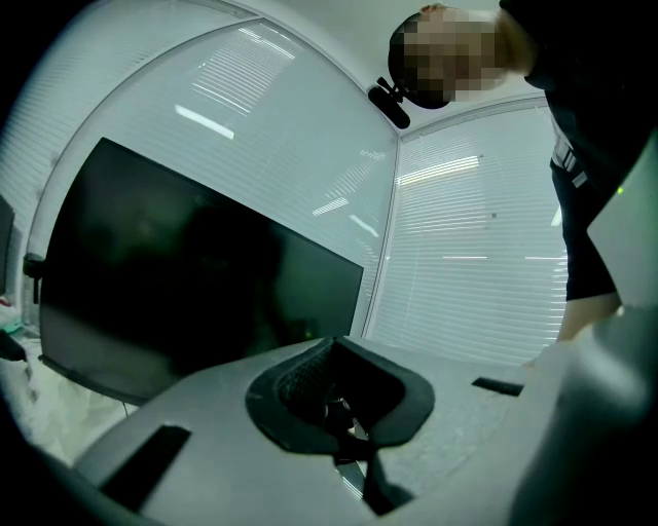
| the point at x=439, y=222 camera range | 626 millimetres |
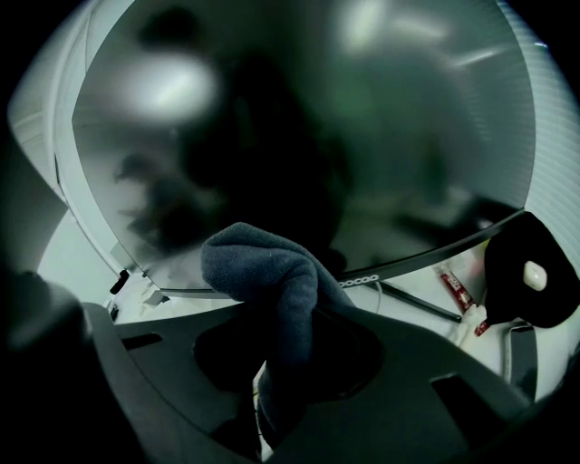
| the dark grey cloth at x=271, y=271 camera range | 95 millimetres |
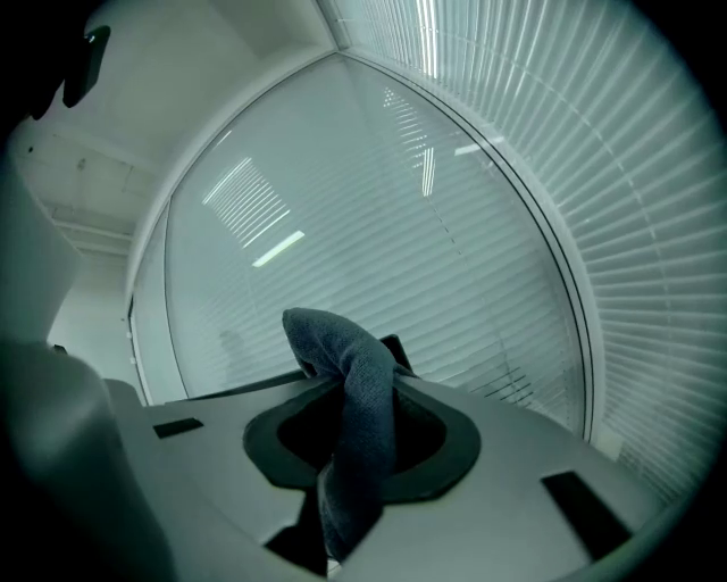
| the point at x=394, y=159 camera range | 310 millimetres |
